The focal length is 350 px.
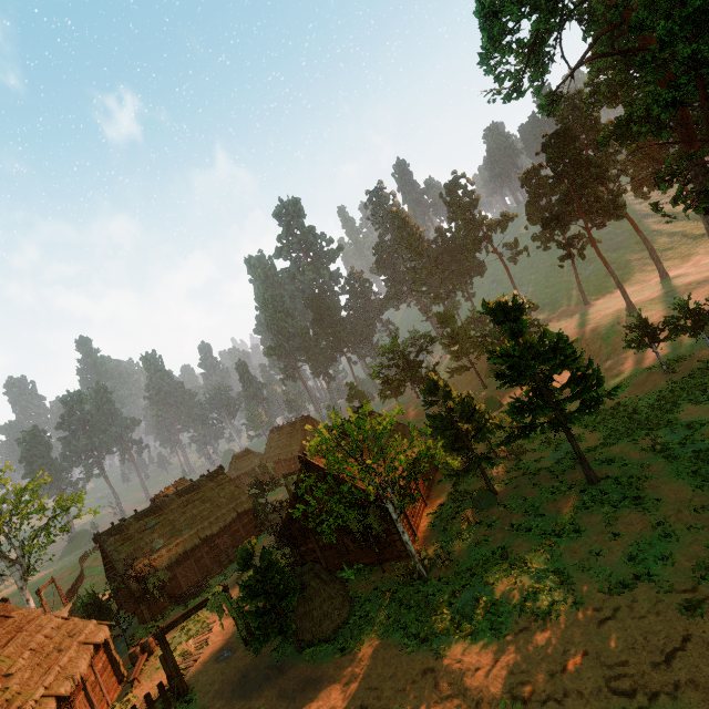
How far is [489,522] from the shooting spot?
21062 mm

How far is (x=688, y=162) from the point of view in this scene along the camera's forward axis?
1124 inches

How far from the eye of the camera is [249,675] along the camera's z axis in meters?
17.9

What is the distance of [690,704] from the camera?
9500 millimetres

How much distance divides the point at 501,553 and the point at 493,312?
41.3 feet

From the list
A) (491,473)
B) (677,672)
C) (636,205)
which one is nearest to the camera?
(677,672)

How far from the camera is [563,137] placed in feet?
141

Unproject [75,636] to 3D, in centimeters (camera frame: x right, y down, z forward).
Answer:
(-1652, 1671, 2102)

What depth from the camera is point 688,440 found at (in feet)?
61.5

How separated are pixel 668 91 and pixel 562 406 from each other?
24994mm

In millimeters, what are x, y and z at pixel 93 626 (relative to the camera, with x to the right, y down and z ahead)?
(-16340, 17034, 22203)

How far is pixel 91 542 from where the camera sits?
78750 millimetres

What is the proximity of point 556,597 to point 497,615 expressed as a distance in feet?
8.15

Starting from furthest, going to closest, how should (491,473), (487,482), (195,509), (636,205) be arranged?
(636,205)
(195,509)
(491,473)
(487,482)

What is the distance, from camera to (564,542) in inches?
663

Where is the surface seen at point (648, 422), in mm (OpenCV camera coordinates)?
(18383, 4258, 22156)

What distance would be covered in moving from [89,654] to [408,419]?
45.8m

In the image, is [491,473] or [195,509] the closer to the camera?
[491,473]

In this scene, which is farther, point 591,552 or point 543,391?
point 543,391

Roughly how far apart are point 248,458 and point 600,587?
196 feet

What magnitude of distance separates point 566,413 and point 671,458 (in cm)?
501

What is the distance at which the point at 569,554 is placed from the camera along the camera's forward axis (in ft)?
52.6

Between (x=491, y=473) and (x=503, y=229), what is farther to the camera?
(x=503, y=229)
